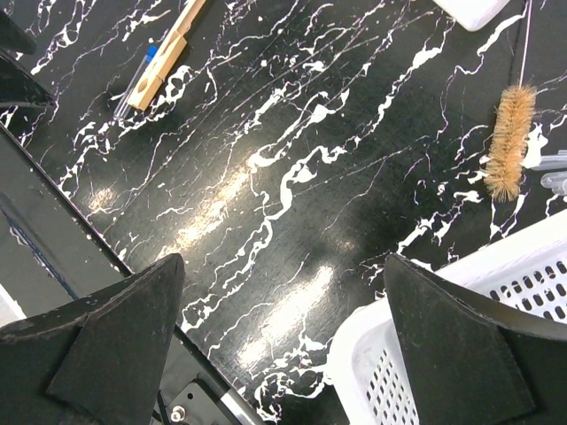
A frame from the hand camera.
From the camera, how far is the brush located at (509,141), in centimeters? 28.5 cm
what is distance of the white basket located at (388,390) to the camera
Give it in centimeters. 25.8 cm
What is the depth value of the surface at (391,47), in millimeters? 328 mm
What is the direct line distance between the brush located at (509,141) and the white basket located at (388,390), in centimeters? 22.3 cm
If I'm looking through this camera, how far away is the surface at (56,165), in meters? 0.397 m
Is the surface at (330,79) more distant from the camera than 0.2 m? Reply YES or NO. YES
